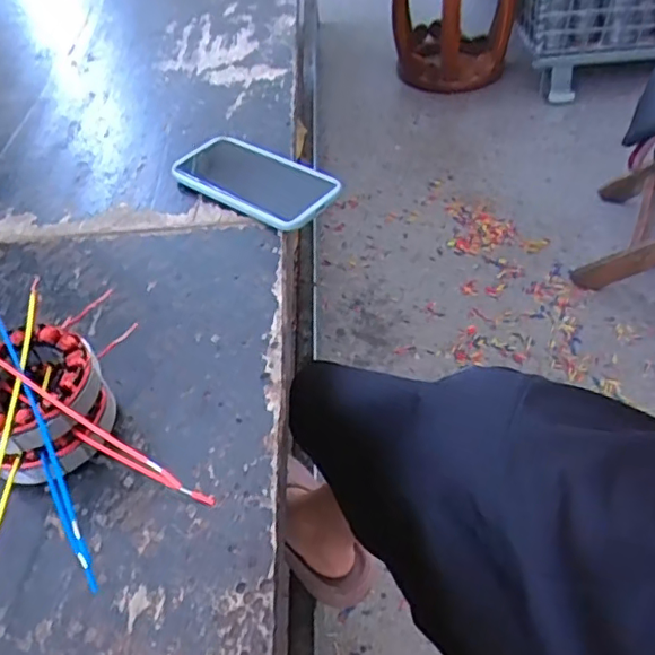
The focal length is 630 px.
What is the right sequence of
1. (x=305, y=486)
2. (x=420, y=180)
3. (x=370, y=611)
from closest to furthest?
(x=305, y=486) → (x=370, y=611) → (x=420, y=180)

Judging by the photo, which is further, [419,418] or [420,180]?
[420,180]

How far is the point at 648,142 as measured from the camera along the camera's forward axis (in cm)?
98.1

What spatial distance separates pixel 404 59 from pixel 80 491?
1539 millimetres

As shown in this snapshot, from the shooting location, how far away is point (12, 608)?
14.28 inches

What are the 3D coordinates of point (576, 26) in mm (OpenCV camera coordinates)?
(593, -717, 1507)

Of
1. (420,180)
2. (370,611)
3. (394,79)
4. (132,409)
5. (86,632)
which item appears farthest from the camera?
(394,79)

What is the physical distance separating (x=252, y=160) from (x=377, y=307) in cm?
63.8

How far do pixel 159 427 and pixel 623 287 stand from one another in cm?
100.3

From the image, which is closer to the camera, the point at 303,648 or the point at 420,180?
the point at 303,648

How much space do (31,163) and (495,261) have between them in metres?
0.900

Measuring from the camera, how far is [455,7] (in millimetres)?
1642

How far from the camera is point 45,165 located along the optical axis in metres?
0.698

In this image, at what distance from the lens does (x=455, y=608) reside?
0.489 m

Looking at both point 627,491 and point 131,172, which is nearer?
point 627,491

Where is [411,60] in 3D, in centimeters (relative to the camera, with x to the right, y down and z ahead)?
(21.9, -69.5, 164.6)

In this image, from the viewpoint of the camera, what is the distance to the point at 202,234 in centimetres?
57.9

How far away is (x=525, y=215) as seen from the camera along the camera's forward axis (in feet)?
4.496

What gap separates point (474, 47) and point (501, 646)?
1.719 metres

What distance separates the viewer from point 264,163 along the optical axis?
0.644 meters

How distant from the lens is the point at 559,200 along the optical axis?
1417 millimetres

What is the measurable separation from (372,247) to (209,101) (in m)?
0.652

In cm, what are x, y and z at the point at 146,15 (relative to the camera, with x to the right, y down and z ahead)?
(-28.6, -49.3, 99.8)
